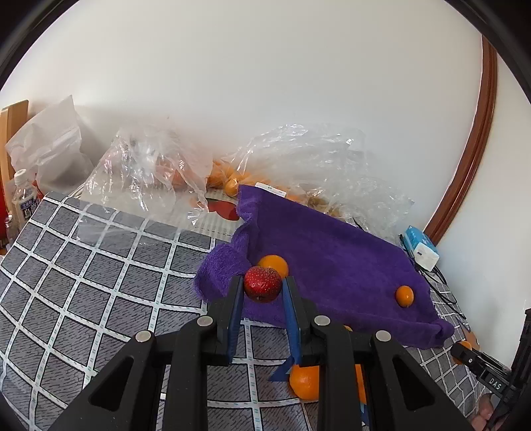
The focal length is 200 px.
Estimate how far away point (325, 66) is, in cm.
31.3
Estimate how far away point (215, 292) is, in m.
0.169
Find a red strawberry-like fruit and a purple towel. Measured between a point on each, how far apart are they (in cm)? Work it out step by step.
Red strawberry-like fruit: at (262, 283), depth ≈ 11.0 cm
Purple towel: at (343, 268), depth ≈ 29.0 cm
Gap across the image ≈ 12.8 cm
Depth gap = 29.0 - 11.0 = 18.0 cm
Straight-line distance = √(gap across the image² + depth gap²) = √(12.8² + 18.0²) = 22.1 cm
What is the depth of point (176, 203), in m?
0.233
